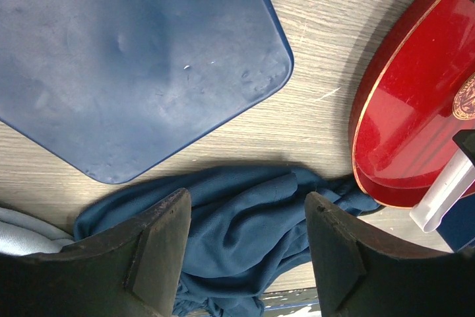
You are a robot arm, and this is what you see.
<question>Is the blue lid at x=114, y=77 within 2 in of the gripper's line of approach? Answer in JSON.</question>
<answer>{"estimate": false}</answer>
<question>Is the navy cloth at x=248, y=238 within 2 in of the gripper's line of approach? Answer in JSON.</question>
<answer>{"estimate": false}</answer>
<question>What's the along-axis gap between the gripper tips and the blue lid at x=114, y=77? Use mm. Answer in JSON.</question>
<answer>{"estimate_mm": 75}</answer>
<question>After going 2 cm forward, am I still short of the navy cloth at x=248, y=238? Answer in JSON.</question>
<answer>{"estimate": true}</answer>
